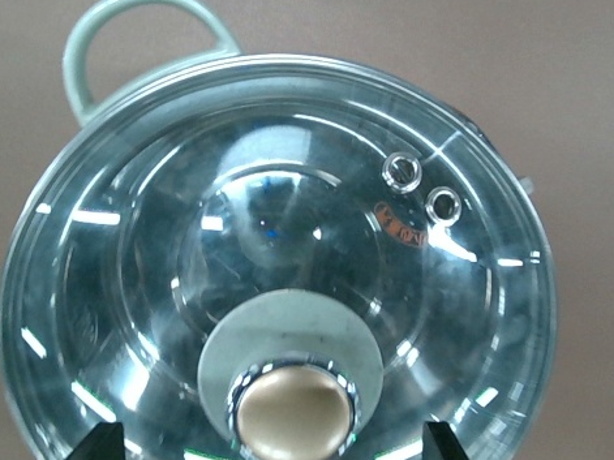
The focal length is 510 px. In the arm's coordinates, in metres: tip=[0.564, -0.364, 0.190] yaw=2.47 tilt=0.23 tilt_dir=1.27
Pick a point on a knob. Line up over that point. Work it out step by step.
Knob: at (291, 413)
Where the gripper would land: (274, 427)
Offset right in the image ≈ 0.005 m
Offset up in the image ≈ 0.004 m
Image right, in the arm's axes = (cos(yaw), sin(yaw)) = (cos(2.47), sin(2.47)) = (-0.783, 0.622)
Image up, in the arm's axes = (-sin(yaw), cos(yaw)) = (-0.622, -0.783)
Move = offset right × image right + offset up × image up = 0.005 × (-0.783, 0.622) + 0.004 × (-0.622, -0.783) = (-0.006, 0.000) m
Target = tip + move = (0.564, -0.364) + (-0.006, 0.000) = (0.558, -0.364) m
Length of the move = √((-0.006)² + 0.000²) = 0.006 m
Already lined up (within 0.02 m)? 0.006 < 0.02, so yes
